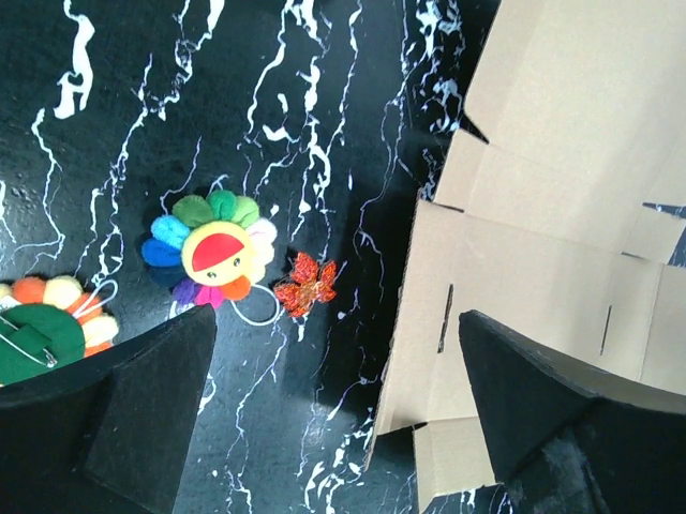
Prompt: Range to the colourful toy at <210, 251>?
Response: 0.230 m

Prompt: Is the colourful toy at <210, 251>'s width under 0.03 m? True or false?
Response: false

Prompt: Who's closer to the camera, the red glitter flower at <298, 297> or the box at <539, 236>?
Response: the red glitter flower

Prompt: Straight-line distance, the box at <539, 236> to the red glitter flower at <298, 297>?
Response: 0.255 m

